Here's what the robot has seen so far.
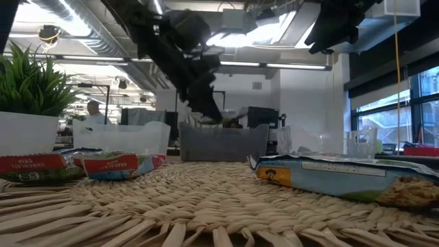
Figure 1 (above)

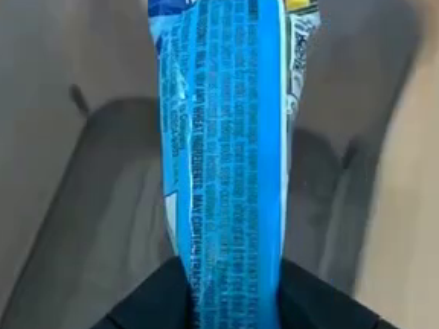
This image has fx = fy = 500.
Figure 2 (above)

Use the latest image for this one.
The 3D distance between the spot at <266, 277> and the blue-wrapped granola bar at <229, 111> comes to 1.3 in.
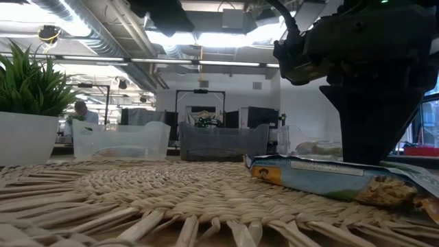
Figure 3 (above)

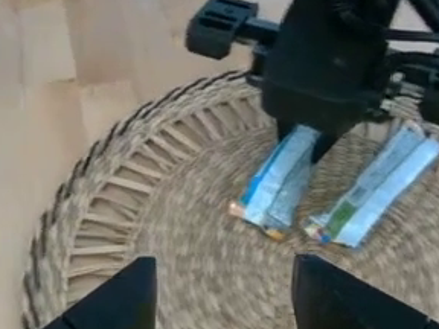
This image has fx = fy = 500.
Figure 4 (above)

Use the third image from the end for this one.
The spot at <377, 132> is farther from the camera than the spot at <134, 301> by 5.6 in.
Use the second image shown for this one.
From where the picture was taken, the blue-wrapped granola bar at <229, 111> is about 3.8 in away.
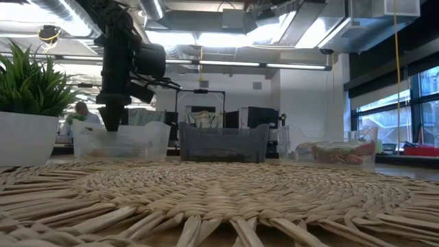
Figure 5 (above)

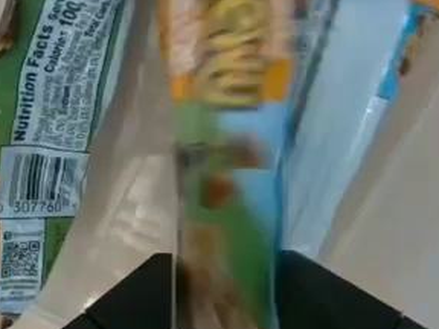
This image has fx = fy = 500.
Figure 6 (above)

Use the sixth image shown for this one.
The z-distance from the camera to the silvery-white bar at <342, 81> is 3.9 in.
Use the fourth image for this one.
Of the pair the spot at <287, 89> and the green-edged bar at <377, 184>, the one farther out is the green-edged bar at <377, 184>.
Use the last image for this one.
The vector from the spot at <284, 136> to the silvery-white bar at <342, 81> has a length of 0.7 in.
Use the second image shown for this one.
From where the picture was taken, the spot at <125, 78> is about 8.8 in away.
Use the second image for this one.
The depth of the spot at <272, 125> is 3.8 in.
